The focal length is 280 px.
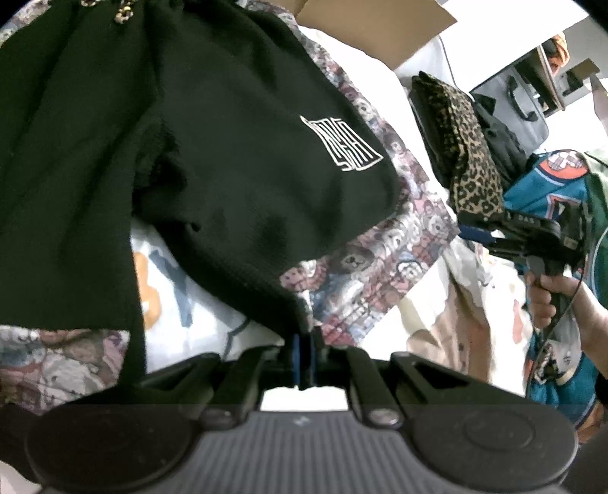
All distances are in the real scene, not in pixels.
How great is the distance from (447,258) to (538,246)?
135 mm

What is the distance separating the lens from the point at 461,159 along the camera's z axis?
1.144ft

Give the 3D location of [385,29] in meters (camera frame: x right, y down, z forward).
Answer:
(0.145, -0.399, 0.353)

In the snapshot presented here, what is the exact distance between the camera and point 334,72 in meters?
0.303

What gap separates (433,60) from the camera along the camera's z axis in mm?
451

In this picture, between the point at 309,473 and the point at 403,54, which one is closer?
the point at 309,473

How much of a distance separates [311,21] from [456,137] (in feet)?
1.067

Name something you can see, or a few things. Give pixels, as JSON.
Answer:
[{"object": "bear-print woven blanket", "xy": [364, 258]}, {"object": "white outline logo", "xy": [344, 144]}]

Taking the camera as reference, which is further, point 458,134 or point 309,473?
point 458,134

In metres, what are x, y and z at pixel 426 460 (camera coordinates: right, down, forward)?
(0.025, 0.041, 0.040)

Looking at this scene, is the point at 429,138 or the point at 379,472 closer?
the point at 379,472

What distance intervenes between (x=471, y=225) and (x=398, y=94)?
247mm

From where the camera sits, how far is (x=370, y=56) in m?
0.408

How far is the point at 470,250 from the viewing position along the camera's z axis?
338mm

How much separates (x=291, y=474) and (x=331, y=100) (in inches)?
12.24

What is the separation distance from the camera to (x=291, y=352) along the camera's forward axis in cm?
9.9

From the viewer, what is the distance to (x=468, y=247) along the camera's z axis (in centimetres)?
33.8

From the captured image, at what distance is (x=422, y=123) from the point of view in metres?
0.392
